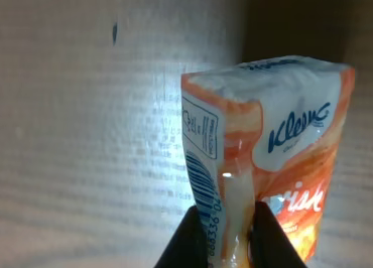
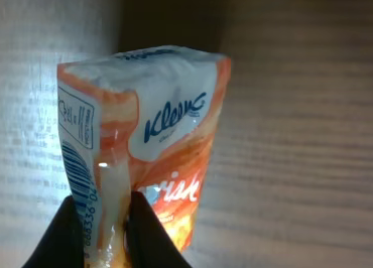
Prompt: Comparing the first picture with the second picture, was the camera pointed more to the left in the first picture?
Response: yes

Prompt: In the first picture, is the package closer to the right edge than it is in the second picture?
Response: yes

